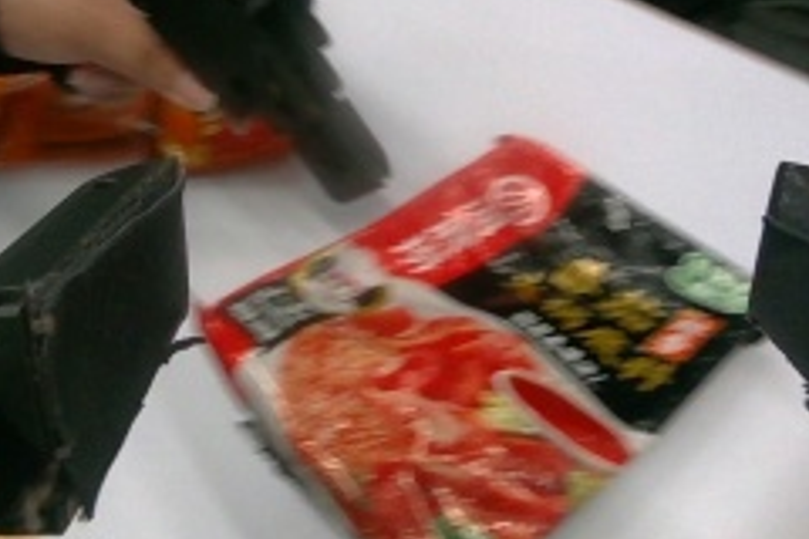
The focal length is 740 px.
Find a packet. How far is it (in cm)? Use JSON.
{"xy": [463, 362], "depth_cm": 26.7}
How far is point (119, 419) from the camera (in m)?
0.076
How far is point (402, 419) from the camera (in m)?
0.248
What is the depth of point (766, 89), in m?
0.476
